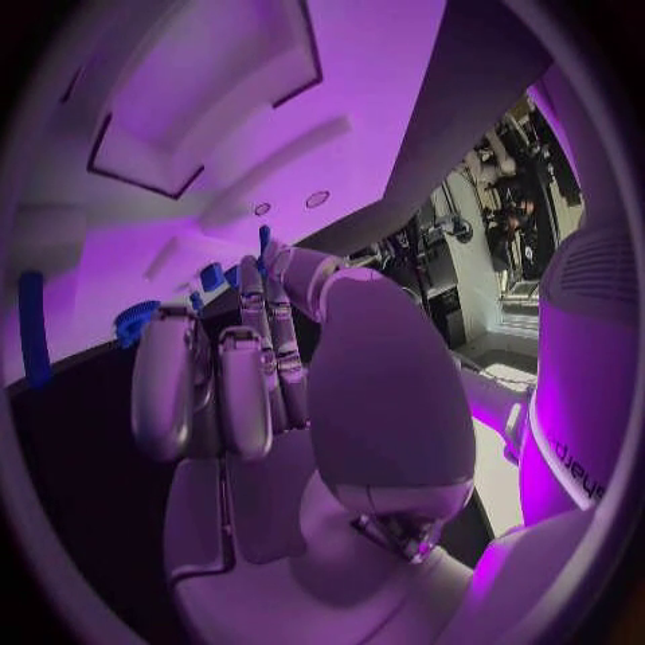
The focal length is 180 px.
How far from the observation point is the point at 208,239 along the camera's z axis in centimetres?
12.8

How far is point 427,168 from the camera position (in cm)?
18.0

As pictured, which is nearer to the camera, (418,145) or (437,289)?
(418,145)

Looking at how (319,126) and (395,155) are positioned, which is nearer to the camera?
(319,126)

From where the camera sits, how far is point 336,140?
0.311 ft

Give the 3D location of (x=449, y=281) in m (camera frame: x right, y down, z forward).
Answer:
(1.044, -0.254, 1.198)

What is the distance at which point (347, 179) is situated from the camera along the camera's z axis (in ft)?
0.484

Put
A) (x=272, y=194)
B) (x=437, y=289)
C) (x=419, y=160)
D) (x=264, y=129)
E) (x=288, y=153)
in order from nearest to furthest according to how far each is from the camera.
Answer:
(x=264, y=129)
(x=288, y=153)
(x=272, y=194)
(x=419, y=160)
(x=437, y=289)

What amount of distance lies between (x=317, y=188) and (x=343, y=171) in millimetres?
25

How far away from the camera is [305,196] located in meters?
0.141

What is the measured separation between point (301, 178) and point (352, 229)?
0.762ft

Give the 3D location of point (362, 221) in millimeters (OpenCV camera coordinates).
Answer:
(81, -146, 304)

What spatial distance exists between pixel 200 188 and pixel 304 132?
2.48 inches

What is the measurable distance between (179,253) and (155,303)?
0.094 meters

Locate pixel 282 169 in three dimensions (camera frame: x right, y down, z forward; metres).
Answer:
(-0.022, -0.077, 0.099)

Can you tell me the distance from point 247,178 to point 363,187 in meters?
0.136

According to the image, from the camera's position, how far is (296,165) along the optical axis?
10.1cm

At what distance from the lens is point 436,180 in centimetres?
22.5

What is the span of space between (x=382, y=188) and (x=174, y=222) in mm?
223

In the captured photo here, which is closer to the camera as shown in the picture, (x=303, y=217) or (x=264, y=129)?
(x=264, y=129)

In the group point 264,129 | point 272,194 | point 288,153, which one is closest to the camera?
point 264,129

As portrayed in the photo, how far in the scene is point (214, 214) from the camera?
0.105 m

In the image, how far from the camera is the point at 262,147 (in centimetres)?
7.6
